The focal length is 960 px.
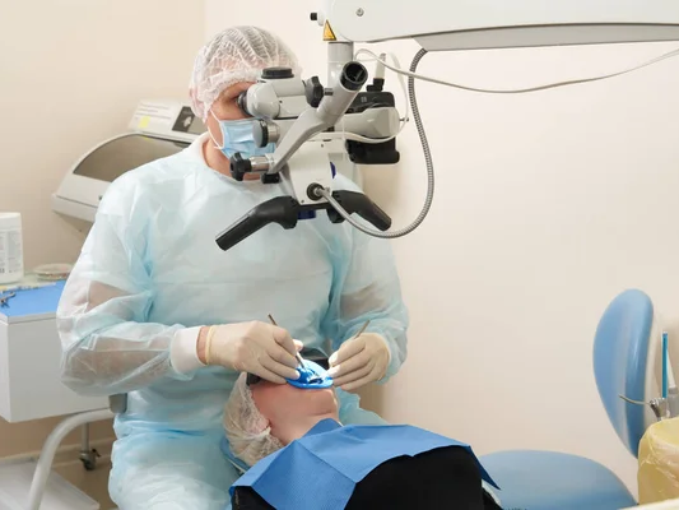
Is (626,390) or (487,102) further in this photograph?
(487,102)

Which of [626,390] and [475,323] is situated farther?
[475,323]

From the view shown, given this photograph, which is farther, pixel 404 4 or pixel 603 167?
pixel 603 167

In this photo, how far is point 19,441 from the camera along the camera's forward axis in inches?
116

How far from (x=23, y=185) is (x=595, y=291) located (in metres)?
1.75

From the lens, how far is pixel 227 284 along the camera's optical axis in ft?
5.79

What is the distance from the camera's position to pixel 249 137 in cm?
172

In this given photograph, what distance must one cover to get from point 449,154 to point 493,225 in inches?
8.5

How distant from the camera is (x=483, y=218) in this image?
87.6 inches

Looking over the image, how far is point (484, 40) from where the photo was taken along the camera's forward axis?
1091 mm

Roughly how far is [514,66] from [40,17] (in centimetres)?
151

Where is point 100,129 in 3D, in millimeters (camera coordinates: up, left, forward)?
(389, 743, 3004)

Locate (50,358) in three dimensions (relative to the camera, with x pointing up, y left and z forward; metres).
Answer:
(-0.25, 0.70, 2.35)

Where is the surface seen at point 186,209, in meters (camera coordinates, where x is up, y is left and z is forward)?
(0.08, 0.28, 1.78)

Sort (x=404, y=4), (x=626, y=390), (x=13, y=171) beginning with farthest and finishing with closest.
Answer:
(x=13, y=171) > (x=626, y=390) > (x=404, y=4)

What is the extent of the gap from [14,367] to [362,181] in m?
0.99

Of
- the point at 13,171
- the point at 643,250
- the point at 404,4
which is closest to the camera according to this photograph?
the point at 404,4

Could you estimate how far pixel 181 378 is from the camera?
1.67m

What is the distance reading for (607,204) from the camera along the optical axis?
6.40 feet

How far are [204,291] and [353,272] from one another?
31 centimetres

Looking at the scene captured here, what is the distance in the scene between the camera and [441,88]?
2.29 meters

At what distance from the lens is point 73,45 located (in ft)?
9.61

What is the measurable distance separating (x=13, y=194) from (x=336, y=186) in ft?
4.77
